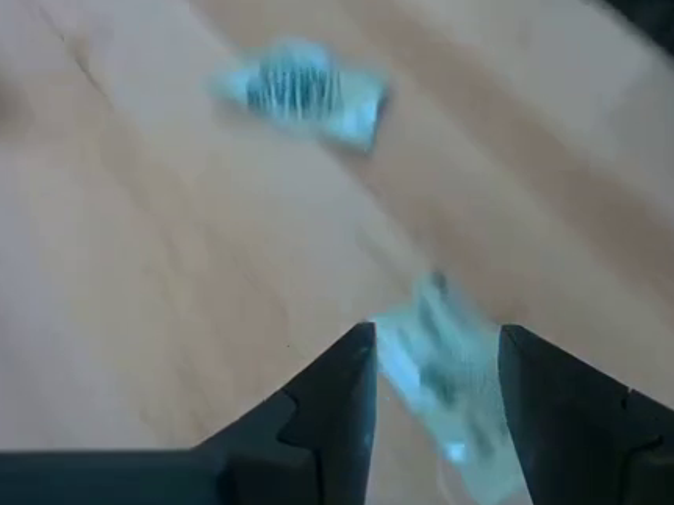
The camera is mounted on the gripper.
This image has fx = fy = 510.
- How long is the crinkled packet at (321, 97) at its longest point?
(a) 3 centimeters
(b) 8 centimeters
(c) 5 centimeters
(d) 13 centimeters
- (c) 5 centimeters
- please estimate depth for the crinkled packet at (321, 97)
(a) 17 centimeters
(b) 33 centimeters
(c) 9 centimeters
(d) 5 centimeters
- (a) 17 centimeters
